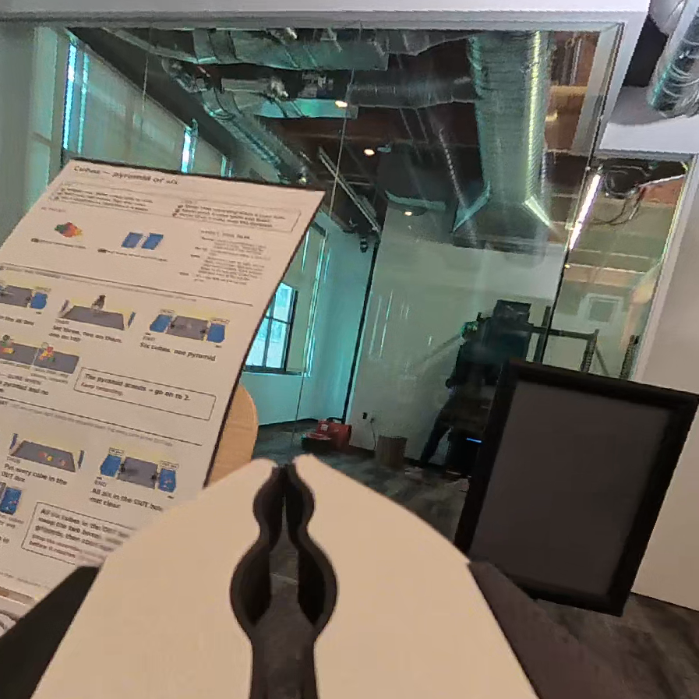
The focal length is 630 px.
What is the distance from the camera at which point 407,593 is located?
0.281ft

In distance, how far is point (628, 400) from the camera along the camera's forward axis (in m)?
0.844

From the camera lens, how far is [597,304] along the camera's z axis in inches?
163.47

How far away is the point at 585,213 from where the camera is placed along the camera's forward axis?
4.416 m

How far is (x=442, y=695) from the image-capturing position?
6.9 centimetres

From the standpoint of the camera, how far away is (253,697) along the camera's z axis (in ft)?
0.218

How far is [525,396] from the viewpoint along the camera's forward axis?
2.773 feet
